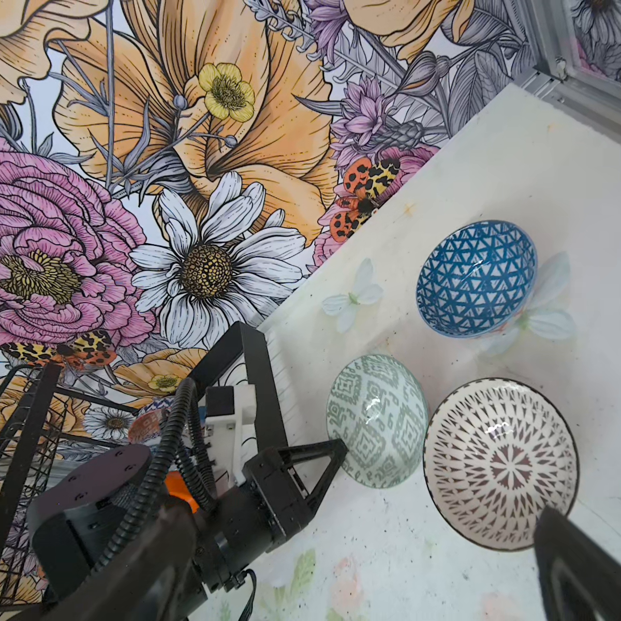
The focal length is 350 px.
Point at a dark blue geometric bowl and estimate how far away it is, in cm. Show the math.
Pixel: (479, 270)
Edges: (440, 242), (512, 314)
Size in pixels = sqrt((512 - 440)^2 + (314 - 242)^2) = 102 px
Real size: about 10.2 cm
Depth = focal length * real size / size in pixels = 350 * 10.2 / 102 = 35.0 cm
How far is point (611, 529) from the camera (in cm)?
24.9
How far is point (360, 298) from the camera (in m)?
0.508
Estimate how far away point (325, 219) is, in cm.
57.7
